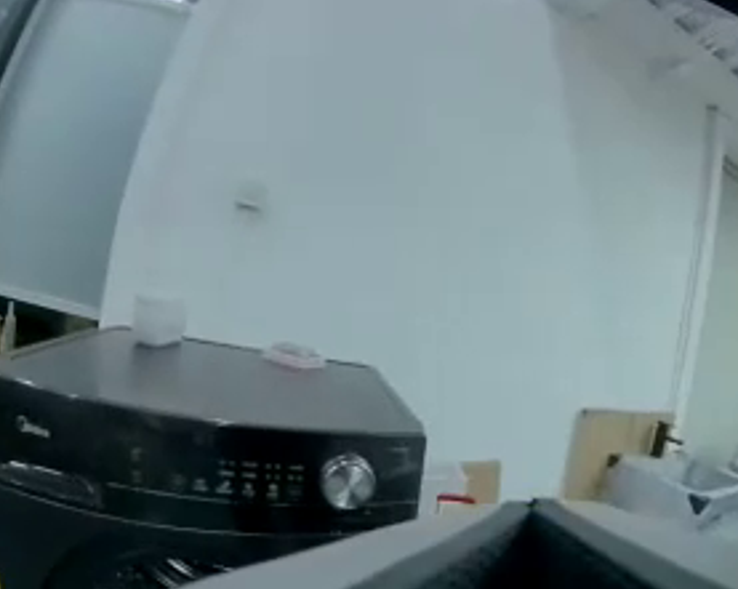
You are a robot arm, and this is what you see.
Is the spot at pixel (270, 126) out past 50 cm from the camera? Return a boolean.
true
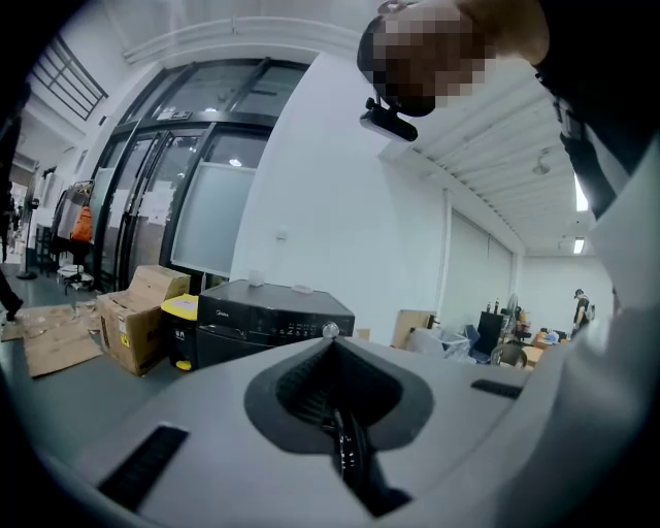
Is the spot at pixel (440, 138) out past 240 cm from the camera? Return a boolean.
false
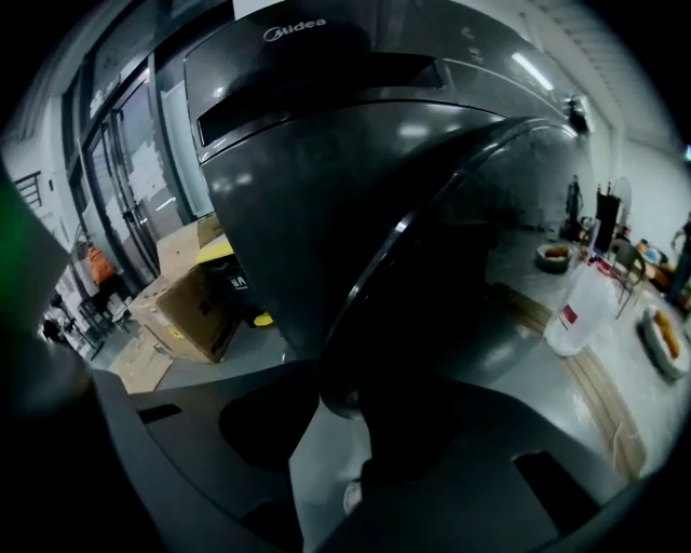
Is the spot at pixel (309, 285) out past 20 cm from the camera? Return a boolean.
false
